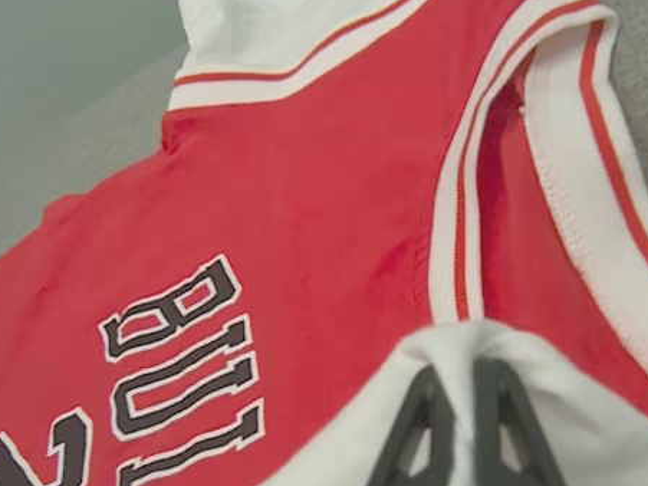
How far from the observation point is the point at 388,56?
9.97 inches

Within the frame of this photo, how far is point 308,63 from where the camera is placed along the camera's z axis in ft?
0.930

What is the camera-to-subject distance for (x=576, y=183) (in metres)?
0.169

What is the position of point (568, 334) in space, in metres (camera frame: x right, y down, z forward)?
(0.056, 0.021, 0.156)

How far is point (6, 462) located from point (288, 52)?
195 millimetres

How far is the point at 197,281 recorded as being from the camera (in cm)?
26.5

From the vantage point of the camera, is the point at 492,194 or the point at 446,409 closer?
the point at 446,409

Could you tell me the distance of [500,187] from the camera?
190mm

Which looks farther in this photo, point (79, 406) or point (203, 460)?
point (79, 406)

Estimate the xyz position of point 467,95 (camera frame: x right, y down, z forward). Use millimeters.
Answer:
(42, -43, 210)

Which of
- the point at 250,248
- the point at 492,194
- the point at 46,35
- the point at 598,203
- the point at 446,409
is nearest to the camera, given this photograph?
the point at 446,409

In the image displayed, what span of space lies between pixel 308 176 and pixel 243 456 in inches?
3.81

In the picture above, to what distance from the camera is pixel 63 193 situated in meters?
0.390

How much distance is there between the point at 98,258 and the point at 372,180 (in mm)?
146

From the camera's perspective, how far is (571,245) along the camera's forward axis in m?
0.163

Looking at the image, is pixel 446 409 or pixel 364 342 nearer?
pixel 446 409

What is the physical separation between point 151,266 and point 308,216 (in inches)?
3.17

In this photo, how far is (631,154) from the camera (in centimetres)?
17.0

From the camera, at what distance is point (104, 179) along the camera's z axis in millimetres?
369

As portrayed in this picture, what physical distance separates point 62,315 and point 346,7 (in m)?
0.173

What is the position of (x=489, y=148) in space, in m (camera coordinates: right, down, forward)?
(0.047, -0.027, 0.199)

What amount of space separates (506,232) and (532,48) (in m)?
0.056

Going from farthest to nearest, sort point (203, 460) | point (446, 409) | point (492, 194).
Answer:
point (203, 460)
point (492, 194)
point (446, 409)
